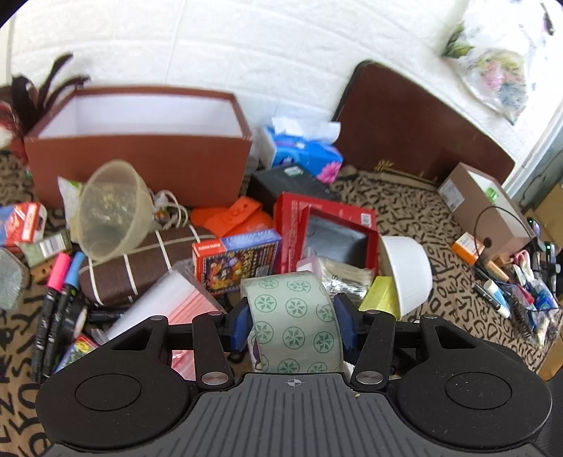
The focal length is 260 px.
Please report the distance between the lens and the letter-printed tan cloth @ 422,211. roughly 56.4 cm
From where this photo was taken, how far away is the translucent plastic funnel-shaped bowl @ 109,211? roughly 22.4 cm
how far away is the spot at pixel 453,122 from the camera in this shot roughly 53.7 cm
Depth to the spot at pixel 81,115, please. roughly 29.7 cm
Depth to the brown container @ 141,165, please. roughly 24.5 cm
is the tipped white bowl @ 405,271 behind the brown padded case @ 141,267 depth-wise yes
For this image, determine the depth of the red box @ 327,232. roughly 29.3 cm
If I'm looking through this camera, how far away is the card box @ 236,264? roughly 24.9 cm
